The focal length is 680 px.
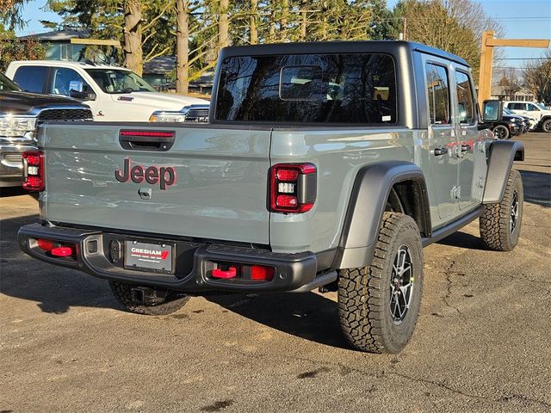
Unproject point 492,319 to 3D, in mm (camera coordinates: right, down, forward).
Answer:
(1601, 837, 5008)

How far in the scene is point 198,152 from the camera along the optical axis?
371cm

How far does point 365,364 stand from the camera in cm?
416

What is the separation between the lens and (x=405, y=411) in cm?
351

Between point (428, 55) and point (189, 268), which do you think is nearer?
point (189, 268)

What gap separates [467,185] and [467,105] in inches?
31.4

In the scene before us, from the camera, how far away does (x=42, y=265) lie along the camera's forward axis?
6.54m

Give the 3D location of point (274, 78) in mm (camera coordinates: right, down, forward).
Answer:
(-10, -1025, 5430)

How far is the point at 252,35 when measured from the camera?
2586cm

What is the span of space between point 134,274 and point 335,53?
2.34 metres

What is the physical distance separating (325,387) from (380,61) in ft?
8.02

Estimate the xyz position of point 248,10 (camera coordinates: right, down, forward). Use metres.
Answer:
(-1.01, -7.26, 25.11)

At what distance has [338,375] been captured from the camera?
3979 millimetres

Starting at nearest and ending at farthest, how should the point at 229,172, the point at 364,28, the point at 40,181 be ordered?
1. the point at 229,172
2. the point at 40,181
3. the point at 364,28

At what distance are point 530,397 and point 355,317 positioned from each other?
41.4 inches

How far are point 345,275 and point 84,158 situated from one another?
1.73 m

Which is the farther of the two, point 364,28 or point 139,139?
point 364,28

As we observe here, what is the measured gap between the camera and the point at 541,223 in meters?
8.98

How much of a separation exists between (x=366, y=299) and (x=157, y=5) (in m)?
17.4

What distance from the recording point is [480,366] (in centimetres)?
411

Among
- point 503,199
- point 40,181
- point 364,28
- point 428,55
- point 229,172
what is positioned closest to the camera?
point 229,172

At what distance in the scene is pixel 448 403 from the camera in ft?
11.8

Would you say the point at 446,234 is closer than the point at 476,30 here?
Yes
